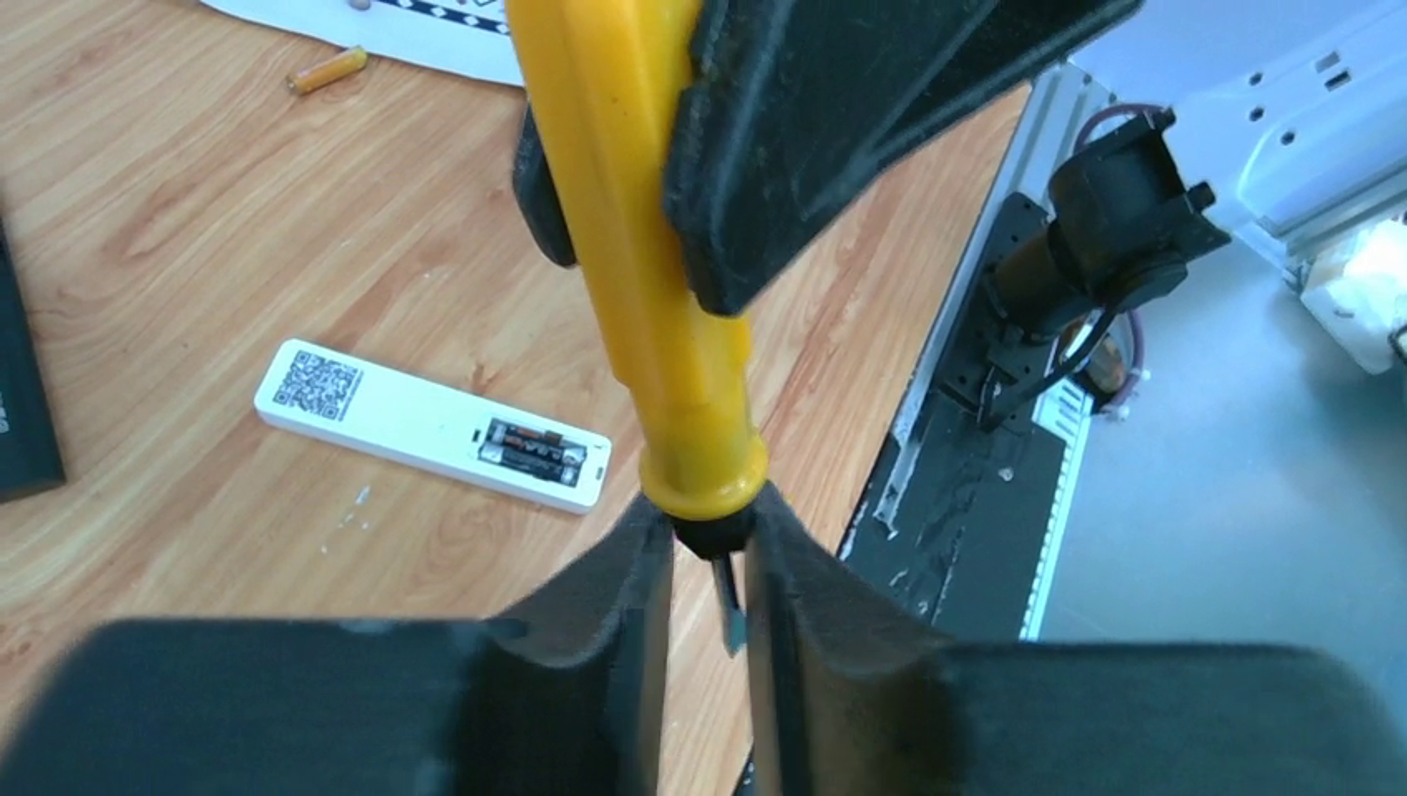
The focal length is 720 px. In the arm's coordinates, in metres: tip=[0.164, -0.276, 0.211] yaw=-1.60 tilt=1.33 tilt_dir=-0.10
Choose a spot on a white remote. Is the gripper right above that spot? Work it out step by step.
White remote: pixel (329, 397)
Spot straight below the gripper: (568, 619)
Error right in the picture: about -0.112 m
Error up in the picture: about 0.082 m
Picture right, in the arm's axes = (cos(yaw), sin(yaw)) = (cos(-1.60), sin(-1.60)) = (-0.029, -1.000)
Picture up, in the arm's axes = (-sin(yaw), cos(yaw)) = (1.000, -0.029)
Move = error right * picture right + error up * picture up = -0.112 * (-0.029, -1.000) + 0.082 * (1.000, -0.029) = (0.085, 0.110) m
New position = tip + move = (0.164, -0.276) + (0.085, 0.110) = (0.249, -0.166) m
Length of the move = sqrt(0.085^2 + 0.110^2) = 0.139 m
Lined up (within 0.02 m)? 0.139 >= 0.02, so no
